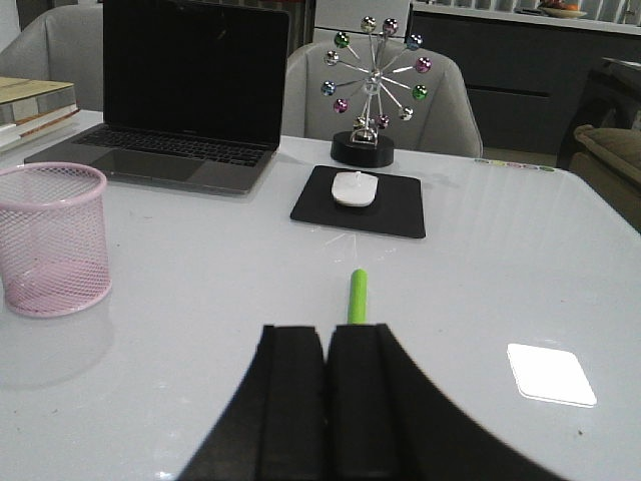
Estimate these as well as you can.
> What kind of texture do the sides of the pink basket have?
The sides are a fine mesh with many tiny holes.
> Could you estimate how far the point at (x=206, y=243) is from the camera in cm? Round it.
52
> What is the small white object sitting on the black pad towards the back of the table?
It is a computer mouse.
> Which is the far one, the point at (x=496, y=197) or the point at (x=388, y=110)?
point at (x=388, y=110)
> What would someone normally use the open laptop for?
Computing, such as typing or browsing
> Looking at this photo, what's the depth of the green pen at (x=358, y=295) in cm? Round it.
44
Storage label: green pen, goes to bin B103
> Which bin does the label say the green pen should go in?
Bin B103
